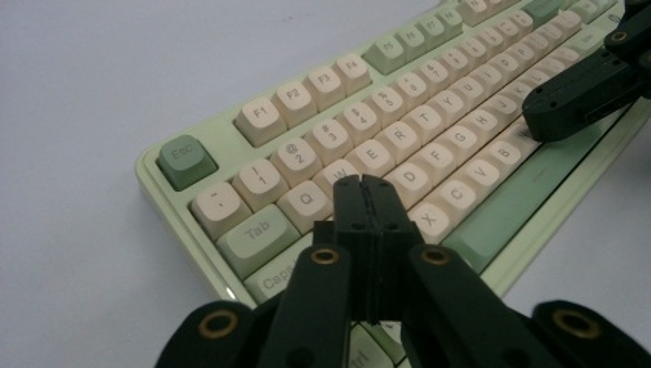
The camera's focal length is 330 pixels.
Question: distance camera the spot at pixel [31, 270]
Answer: approx. 143mm

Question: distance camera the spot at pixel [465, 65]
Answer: approx. 189mm

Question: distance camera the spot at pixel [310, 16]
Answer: approx. 267mm

